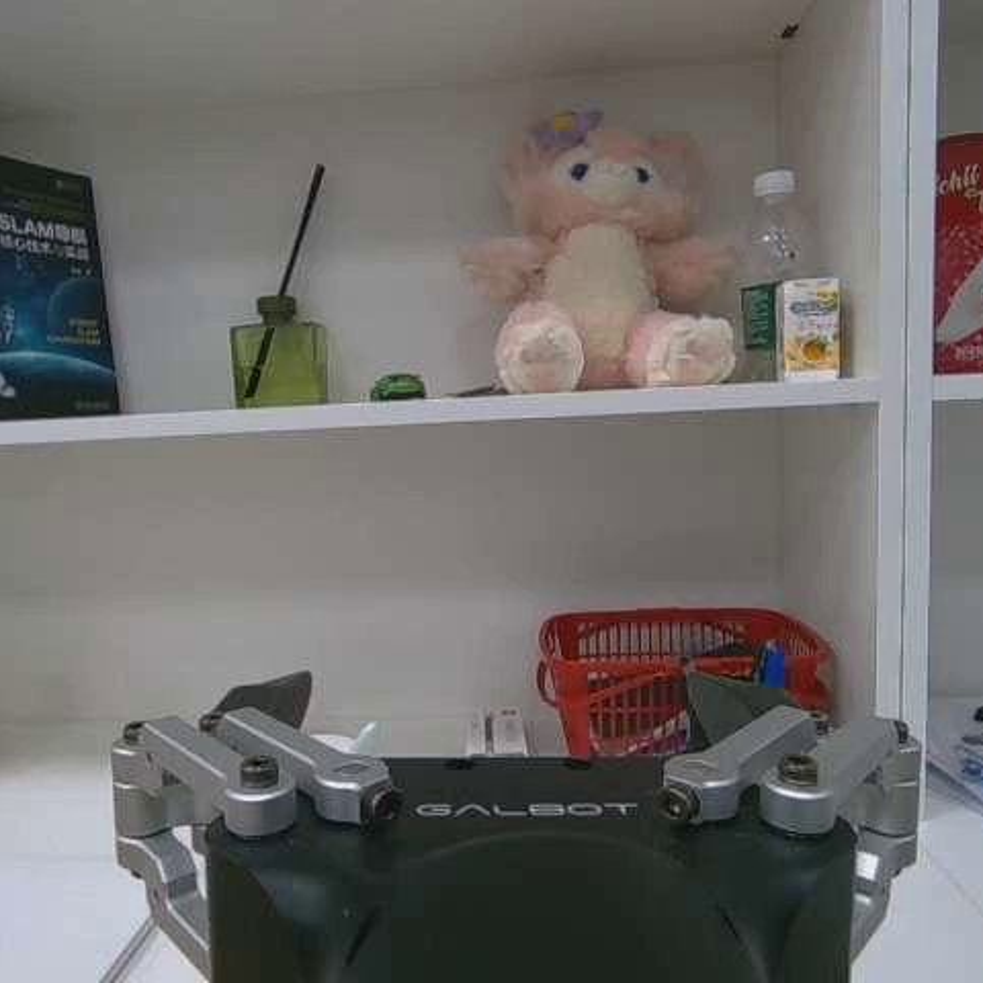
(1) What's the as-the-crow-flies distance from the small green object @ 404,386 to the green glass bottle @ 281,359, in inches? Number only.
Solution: 9
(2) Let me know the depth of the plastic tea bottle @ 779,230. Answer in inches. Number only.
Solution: 27
